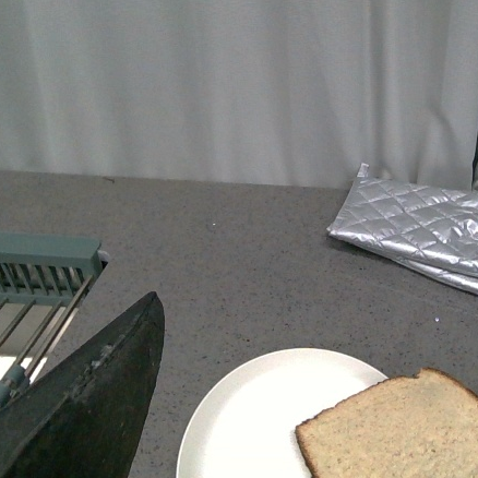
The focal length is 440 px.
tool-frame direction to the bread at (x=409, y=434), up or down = down
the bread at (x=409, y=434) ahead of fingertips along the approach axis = 0.118m
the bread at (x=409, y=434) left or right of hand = right
